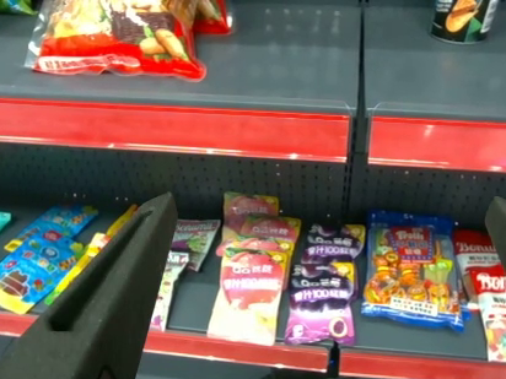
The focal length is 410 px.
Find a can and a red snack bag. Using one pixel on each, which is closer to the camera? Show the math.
Can: pixel (456, 25), depth ≈ 44.3 cm
Red snack bag: pixel (125, 37), depth ≈ 39.2 cm
Depths: 39.2 < 44.3
Answer: red snack bag
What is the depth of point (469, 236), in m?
0.770
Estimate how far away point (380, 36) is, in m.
0.472
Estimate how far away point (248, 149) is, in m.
0.362
